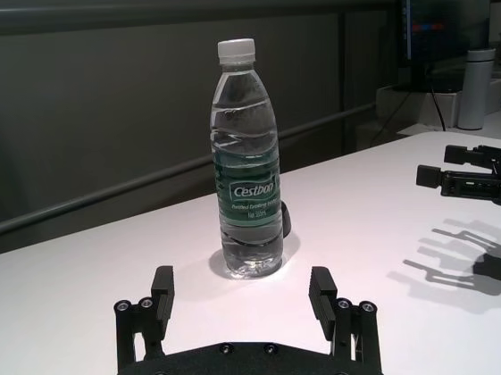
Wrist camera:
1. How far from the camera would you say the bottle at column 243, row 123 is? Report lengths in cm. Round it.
Roughly 31cm.
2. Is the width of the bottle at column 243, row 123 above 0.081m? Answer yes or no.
no
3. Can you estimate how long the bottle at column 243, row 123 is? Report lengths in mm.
Around 229mm, longest side.
